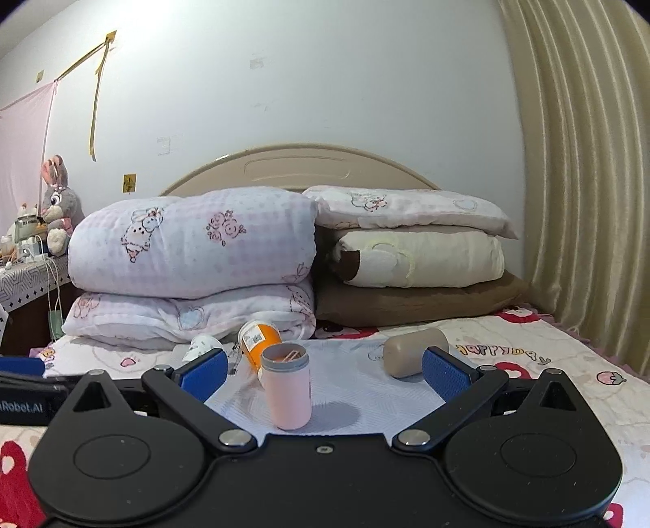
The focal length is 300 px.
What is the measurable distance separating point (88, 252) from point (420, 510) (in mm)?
763

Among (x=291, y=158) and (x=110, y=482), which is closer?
(x=110, y=482)

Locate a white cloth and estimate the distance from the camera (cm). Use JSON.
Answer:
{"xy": [366, 390], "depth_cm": 47.6}

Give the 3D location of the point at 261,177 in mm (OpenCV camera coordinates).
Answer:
(-232, -398, 1087)

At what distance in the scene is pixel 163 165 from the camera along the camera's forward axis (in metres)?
1.132

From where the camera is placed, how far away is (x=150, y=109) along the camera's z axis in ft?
3.487

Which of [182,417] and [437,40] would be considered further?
[437,40]

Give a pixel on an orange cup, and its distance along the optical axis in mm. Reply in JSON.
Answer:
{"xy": [258, 339], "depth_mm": 517}

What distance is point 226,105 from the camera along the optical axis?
108.5cm

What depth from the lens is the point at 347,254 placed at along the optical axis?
740mm

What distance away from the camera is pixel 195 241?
58.6 centimetres

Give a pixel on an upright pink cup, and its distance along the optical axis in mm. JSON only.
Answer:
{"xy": [287, 390], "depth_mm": 358}

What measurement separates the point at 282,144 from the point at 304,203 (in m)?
0.574

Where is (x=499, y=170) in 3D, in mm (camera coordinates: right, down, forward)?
(832, -528, 1181)

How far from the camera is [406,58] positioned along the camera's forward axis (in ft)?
3.455

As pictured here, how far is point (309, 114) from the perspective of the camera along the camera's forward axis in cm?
111.2

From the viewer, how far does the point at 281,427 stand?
14.81 inches

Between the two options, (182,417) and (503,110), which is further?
(503,110)

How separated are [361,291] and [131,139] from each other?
124.9 centimetres

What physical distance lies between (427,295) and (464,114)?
0.949 meters
